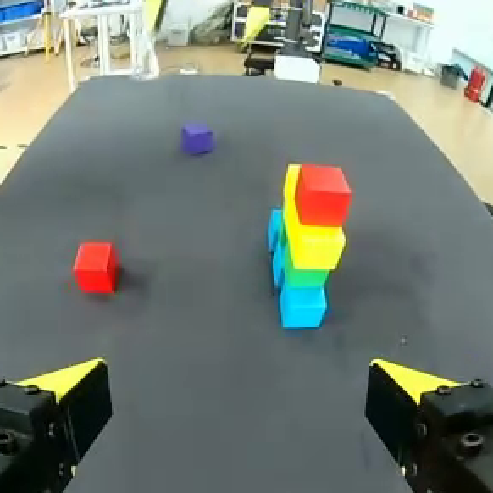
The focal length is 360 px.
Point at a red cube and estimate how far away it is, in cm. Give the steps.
Pixel: (326, 193)
Opposite edges: (323, 166), (323, 226)
Span in the image = 226 − 166 = 60 px
Physical span ≈ 4.1 cm
Depth = focal length × physical span ÷ span in the image = 360 × 4.1 ÷ 60 = 24.6 cm
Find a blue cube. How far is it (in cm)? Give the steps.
Pixel: (302, 307)
Opposite edges: (280, 307), (326, 307)
Span in the image = 326 − 280 = 46 px
Physical span ≈ 3.5 cm
Depth = focal length × physical span ÷ span in the image = 360 × 3.5 ÷ 46 = 27.4 cm
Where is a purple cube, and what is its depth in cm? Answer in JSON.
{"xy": [197, 138], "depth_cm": 44.4}
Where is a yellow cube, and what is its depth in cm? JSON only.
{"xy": [317, 248], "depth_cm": 23.9}
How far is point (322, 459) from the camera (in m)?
0.206
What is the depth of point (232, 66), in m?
3.026
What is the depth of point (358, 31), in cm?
358.5
